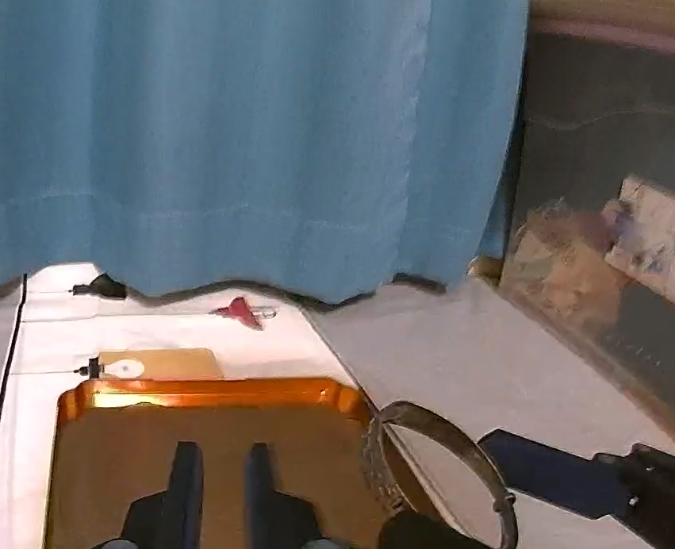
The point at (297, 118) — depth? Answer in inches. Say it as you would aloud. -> Nineteen inches
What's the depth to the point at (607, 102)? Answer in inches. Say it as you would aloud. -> Twenty-one inches
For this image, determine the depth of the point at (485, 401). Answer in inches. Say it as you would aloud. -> Nineteen inches
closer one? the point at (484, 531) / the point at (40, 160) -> The point at (484, 531)
